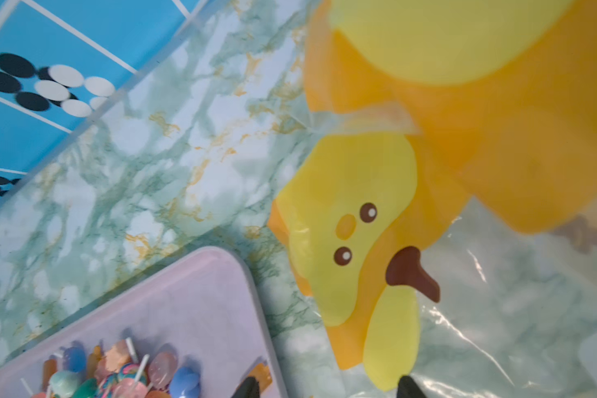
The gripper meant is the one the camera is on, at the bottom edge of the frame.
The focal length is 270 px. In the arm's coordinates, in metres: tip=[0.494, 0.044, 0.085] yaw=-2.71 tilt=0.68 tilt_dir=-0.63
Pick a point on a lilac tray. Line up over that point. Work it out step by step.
Lilac tray: pixel (191, 310)
Spot straight below the gripper: (349, 361)
Error right in the image ≈ -0.126 m
Error up in the image ≈ 0.012 m
Image right, in the arm's axes = (cos(yaw), sin(yaw)) = (cos(-2.71), sin(-2.71)) = (-0.908, -0.418)
Image up, in the arm's axes = (-sin(yaw), cos(yaw)) = (0.418, -0.908)
Move = error right × image right + error up × image up = -0.126 × (-0.908, -0.418) + 0.012 × (0.418, -0.908) = (0.119, 0.042) m
Target = tip + move = (0.494, 0.044) + (0.119, 0.042) = (0.613, 0.086) m
Distance to move = √(0.119² + 0.042²) = 0.126 m
Already lined up (within 0.02 m)? 0.126 ≥ 0.02, so no
